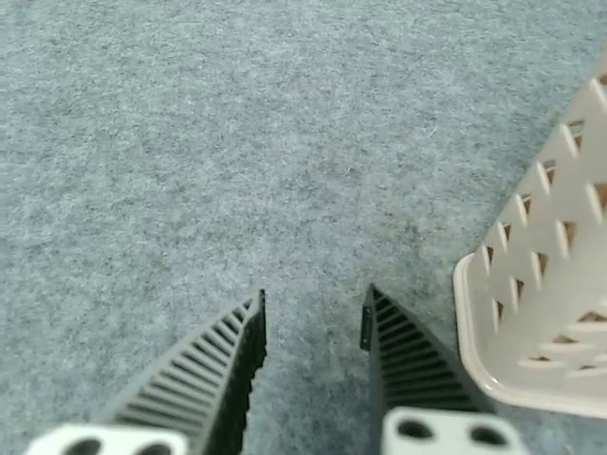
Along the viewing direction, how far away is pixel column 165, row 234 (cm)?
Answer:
18.8
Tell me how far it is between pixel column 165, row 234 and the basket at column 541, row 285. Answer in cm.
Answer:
14.2
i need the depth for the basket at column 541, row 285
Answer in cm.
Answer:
12.1
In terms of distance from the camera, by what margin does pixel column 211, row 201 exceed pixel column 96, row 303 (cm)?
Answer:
2.6
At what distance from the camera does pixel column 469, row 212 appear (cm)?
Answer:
20.9
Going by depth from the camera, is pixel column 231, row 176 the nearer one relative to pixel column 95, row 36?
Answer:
Yes
